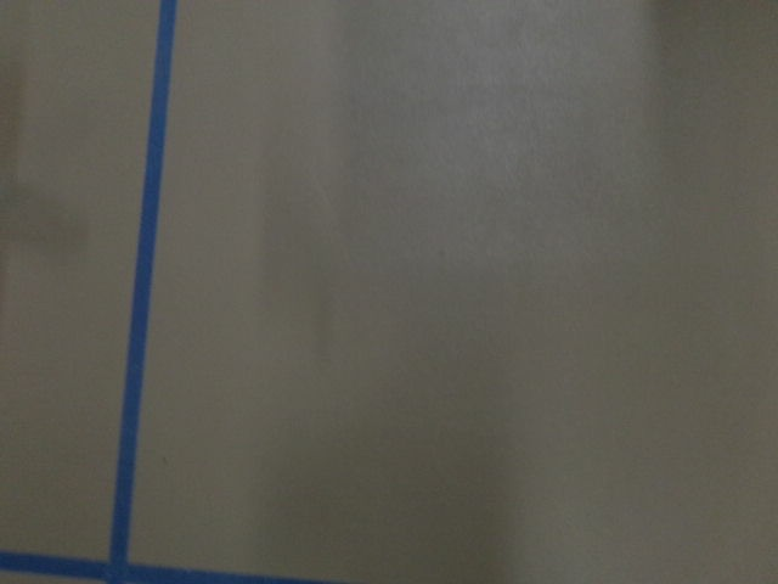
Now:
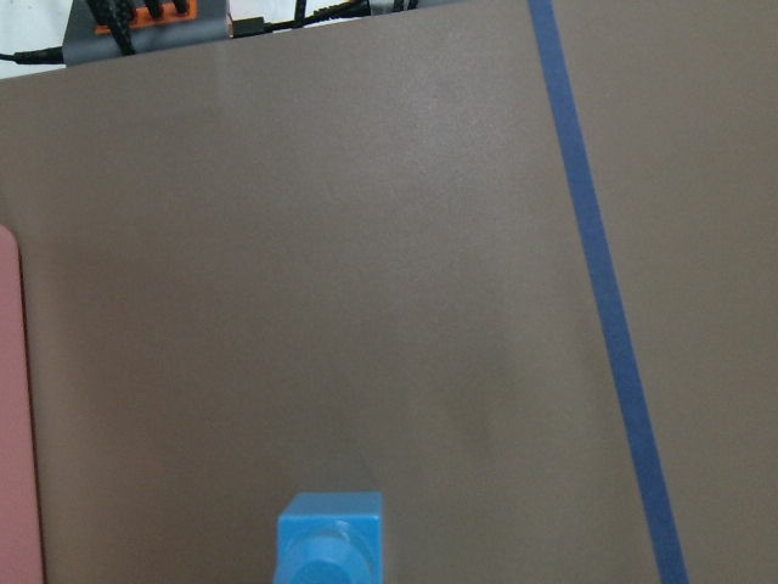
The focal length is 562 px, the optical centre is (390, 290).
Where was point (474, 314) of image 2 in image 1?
[81, 49]
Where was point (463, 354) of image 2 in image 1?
[66, 74]
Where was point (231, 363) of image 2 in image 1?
out of view
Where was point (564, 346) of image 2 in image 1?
[130, 78]
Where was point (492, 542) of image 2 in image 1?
[49, 192]
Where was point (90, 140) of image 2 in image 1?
out of view
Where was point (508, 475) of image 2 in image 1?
[70, 154]
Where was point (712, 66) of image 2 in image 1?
out of view
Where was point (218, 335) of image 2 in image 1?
out of view
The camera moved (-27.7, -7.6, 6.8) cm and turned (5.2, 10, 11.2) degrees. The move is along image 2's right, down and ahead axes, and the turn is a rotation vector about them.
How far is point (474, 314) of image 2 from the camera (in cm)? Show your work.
Same point in image 1: (81, 49)
Lens distortion: small
With the camera's turn undone = (81, 49) rotated by (-5.2, -10, -11.2) degrees = (-91, 160)
Parallax in x = -91 - 474 = -565 px
Pixels from centre = -91 - 390 = -481 px
Depth = (focal length * move right - pixels from centre * move ahead) / parallax = (562 * (-27.7) - (-481) * 6.8) / (-565) = (-15567.4 - (-3270.8)) / (-565) = -12296.6 / (-565) = 21.8 cm
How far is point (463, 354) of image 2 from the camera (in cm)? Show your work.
Same point in image 1: (66, 74)
Lens distortion: small
With the camera's turn undone = (66, 74) rotated by (-5.2, -10, -11.2) degrees = (-106, 189)
Parallax in x = -106 - 463 = -569 px
Pixels from centre = -106 - 390 = -496 px
Depth = (focal length * move right - pixels from centre * move ahead) / parallax = (562 * (-27.7) - (-496) * 6.8) / (-569) = (-15567.4 - (-3372.8)) / (-569) = -12194.6 / (-569) = 21.4 cm
